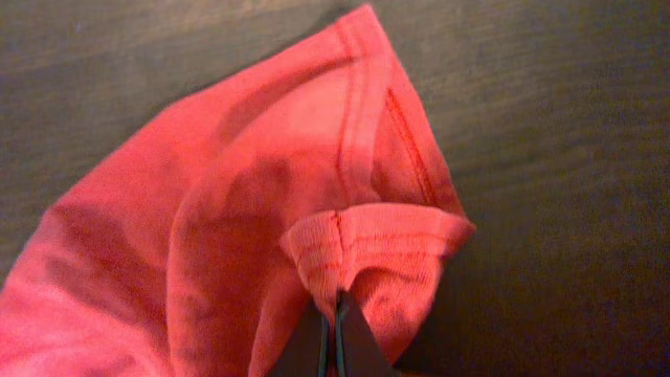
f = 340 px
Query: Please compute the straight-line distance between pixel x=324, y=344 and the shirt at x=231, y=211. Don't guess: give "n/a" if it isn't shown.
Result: about 8.9 centimetres
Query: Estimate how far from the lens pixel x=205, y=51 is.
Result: about 15.6 centimetres
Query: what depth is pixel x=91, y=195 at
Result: about 14.8 centimetres
